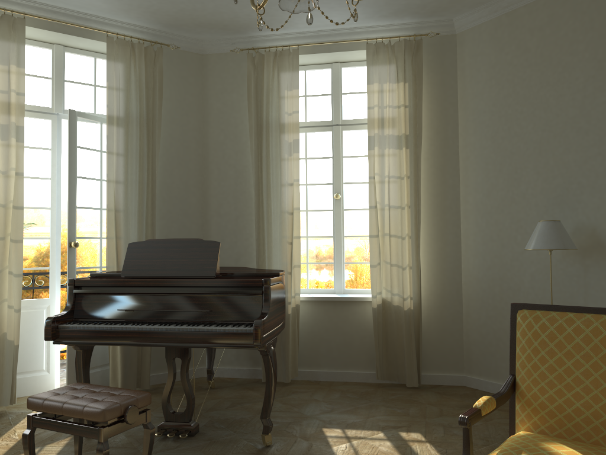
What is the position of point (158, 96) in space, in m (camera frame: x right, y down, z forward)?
(-1.45, -1.32, 5.27)

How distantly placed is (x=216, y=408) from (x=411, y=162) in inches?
115

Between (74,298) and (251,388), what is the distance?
2049 mm

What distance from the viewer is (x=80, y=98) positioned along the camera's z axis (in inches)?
209

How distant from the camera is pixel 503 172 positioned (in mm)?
4811

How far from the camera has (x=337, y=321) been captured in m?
5.38

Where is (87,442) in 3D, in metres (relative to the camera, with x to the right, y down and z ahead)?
(-1.53, 1.52, 3.72)

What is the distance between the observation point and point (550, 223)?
403cm

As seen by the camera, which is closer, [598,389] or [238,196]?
[598,389]

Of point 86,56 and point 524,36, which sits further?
point 86,56

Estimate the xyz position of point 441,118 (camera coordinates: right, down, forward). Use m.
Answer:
(1.39, -1.10, 5.27)

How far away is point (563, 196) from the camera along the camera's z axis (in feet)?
14.3

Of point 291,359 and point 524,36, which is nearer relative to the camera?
point 524,36

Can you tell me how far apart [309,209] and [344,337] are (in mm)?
1436

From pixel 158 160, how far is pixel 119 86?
2.56 feet

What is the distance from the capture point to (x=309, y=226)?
5.79 m

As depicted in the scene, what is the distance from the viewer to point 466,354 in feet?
16.8

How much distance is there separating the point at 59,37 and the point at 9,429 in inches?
139

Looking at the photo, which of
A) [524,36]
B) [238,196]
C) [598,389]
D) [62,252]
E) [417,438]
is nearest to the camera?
[598,389]

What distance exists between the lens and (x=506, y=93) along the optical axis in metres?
4.80

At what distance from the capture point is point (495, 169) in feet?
16.0

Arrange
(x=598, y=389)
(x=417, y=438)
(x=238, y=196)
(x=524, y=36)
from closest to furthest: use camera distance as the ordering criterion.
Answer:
1. (x=598, y=389)
2. (x=417, y=438)
3. (x=524, y=36)
4. (x=238, y=196)

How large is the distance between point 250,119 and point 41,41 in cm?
215
